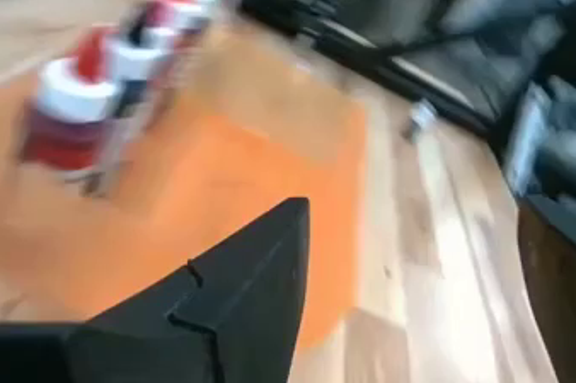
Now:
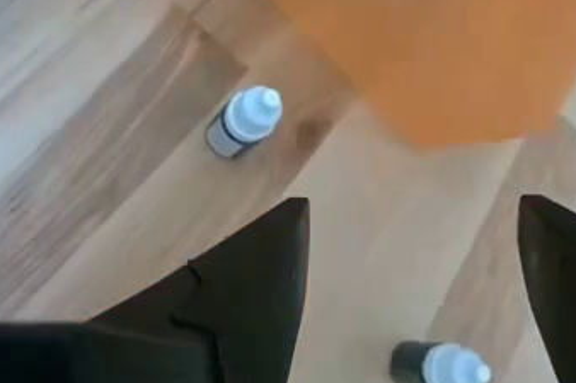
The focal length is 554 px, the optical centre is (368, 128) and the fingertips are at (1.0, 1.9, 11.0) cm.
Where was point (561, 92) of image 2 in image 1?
[350, 288]
